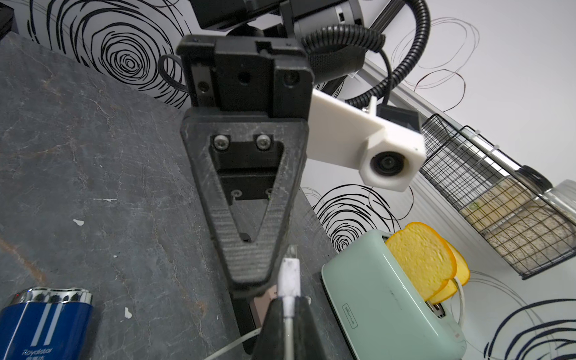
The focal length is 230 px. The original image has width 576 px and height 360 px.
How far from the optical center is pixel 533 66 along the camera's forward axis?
1.534ft

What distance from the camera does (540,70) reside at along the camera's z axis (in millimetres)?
459

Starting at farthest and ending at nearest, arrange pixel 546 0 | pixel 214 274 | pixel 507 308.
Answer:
pixel 546 0 > pixel 507 308 > pixel 214 274

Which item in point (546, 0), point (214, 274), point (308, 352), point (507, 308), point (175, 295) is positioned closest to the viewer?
point (308, 352)

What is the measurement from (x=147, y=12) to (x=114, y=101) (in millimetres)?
213

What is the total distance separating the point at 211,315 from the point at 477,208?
1.373ft

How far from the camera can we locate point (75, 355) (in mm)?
180

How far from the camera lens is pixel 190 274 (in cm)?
31.1

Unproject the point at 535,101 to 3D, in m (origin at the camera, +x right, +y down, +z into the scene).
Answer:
(0.502, -0.149, 0.455)

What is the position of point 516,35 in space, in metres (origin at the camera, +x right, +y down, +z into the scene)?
(0.507, -0.299, 0.497)

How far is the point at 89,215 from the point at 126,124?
212mm

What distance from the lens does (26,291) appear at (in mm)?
179

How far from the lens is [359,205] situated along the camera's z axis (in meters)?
0.67

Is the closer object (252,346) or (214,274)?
(252,346)

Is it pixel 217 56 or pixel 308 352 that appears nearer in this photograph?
pixel 308 352

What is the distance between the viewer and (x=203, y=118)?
11.6 centimetres

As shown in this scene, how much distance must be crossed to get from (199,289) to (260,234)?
268 millimetres

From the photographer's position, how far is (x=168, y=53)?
0.56 metres

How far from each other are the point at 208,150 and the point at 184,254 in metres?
0.27

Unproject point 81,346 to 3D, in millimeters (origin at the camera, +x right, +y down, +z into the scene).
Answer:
(-172, 129, 186)

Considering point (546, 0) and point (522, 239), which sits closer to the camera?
point (522, 239)

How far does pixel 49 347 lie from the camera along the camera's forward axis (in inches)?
6.54

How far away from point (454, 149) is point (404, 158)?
0.49 meters
